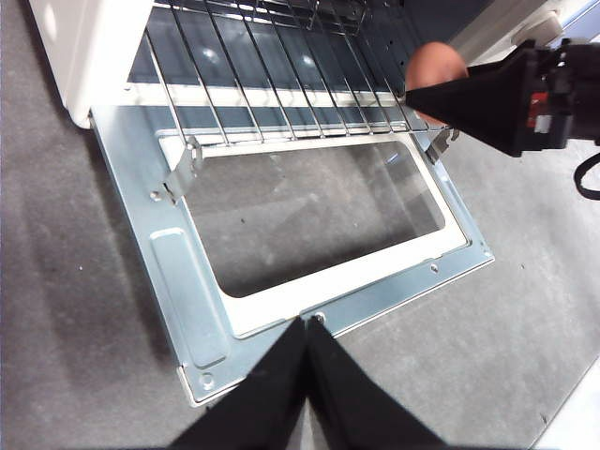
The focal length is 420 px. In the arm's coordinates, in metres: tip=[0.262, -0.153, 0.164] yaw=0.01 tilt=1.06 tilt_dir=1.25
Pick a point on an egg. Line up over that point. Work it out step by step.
Egg: pixel (433, 67)
Spot straight below the gripper: (193, 406)
Gap right in the image ≈ 0.118 m
Gap up in the image ≈ 0.233 m
Image right, in the arm's axes = (cos(yaw), sin(yaw)) = (cos(0.01), sin(0.01)) = (1.000, 0.010)
Image up, in the arm's axes = (-sin(yaw), cos(yaw)) = (-0.010, 1.000)
Move = gap right × image right + gap up × image up = 0.118 × (1.000, 0.010) + 0.233 × (-0.010, 1.000) = (0.116, 0.234) m
Target = tip + move = (0.262, -0.153) + (0.116, 0.234) = (0.378, 0.081) m
Length of the move = √(0.116² + 0.234²) = 0.261 m
Lined up before the move (within 0.02 m)? 0.261 ≥ 0.02, so no
